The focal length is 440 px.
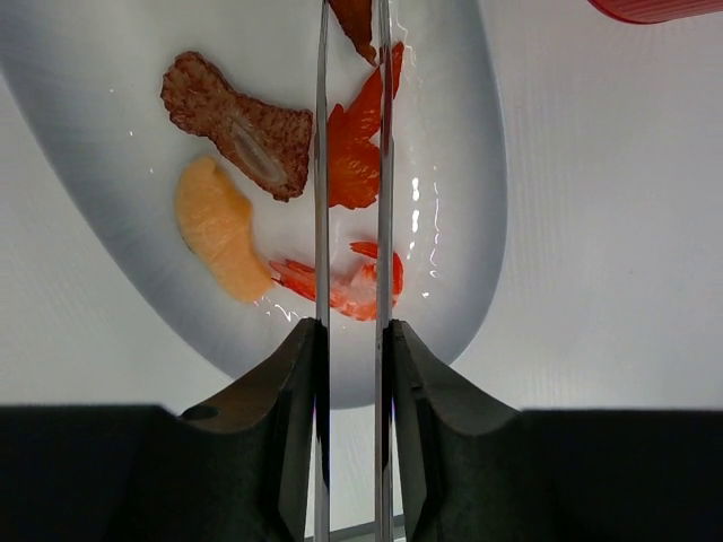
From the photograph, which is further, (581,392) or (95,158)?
(581,392)

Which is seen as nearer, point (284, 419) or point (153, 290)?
point (284, 419)

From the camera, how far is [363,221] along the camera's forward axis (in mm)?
240

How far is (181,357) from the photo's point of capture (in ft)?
0.877

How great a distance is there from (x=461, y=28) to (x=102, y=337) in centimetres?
25.3

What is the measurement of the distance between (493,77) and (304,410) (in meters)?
0.179

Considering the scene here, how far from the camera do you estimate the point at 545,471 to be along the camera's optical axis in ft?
0.114

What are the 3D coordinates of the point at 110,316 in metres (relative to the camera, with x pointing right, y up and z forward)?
(-0.146, -0.024, 0.251)

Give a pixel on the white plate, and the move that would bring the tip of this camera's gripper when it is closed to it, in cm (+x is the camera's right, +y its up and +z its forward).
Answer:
(475,226), offset (6.1, 4.5, 8.3)

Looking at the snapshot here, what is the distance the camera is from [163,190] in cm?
21.6

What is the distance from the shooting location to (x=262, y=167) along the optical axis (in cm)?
21.6

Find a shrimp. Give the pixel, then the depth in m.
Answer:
(345, 282), 0.244 m

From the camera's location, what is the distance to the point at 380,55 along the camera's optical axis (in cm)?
20.6

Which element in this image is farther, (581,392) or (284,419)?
(581,392)

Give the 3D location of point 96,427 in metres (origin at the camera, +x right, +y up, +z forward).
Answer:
(-0.020, -0.012, 0.033)

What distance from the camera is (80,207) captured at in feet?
0.638

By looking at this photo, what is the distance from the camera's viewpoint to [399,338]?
0.124 meters

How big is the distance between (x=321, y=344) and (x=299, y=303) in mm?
122

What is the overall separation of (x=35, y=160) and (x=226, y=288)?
0.111m
